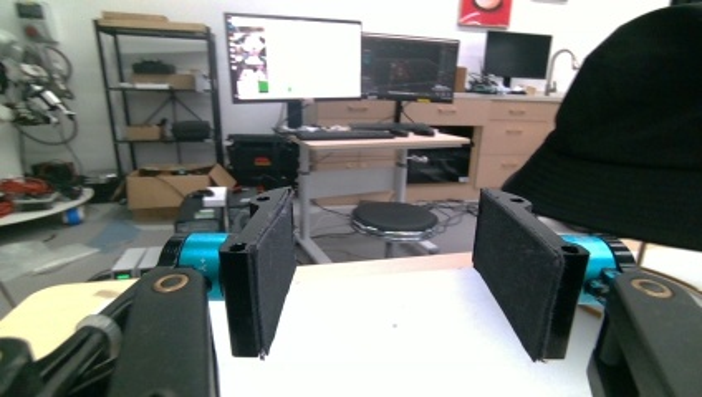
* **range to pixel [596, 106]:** 323 millimeters
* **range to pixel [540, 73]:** 3143 millimeters
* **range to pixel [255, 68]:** 1542 millimeters
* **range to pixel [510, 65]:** 3101 millimeters
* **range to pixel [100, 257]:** 1808 millimeters
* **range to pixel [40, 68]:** 2222 millimeters
